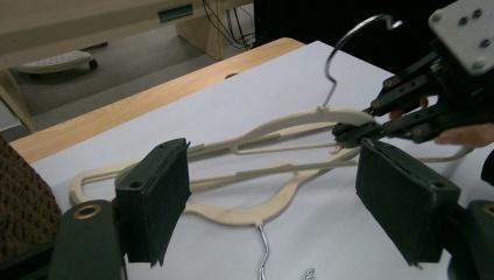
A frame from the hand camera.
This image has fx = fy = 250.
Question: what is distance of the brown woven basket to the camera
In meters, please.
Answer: 0.212 metres

